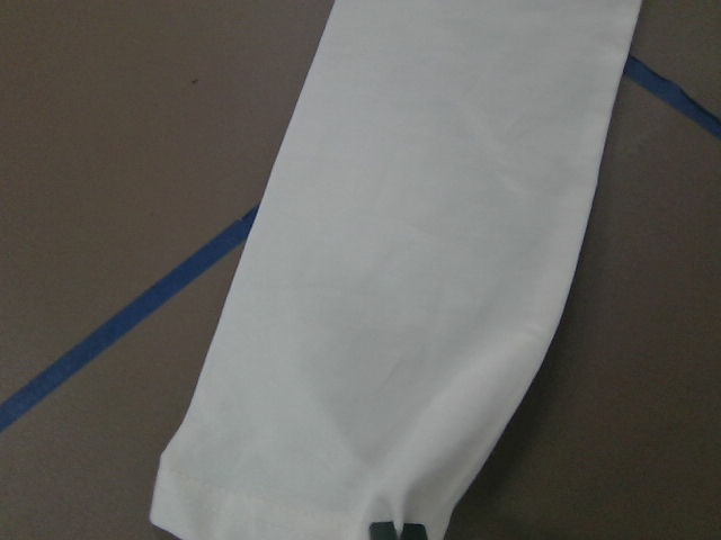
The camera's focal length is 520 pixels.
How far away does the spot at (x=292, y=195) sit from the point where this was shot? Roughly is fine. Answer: 23 centimetres
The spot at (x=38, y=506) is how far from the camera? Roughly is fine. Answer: 20 centimetres
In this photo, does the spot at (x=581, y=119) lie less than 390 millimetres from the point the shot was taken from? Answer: Yes
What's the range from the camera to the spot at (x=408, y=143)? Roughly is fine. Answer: 23 centimetres
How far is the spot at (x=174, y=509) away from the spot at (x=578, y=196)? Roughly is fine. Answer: 19 centimetres
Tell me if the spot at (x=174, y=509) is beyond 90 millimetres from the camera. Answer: Yes
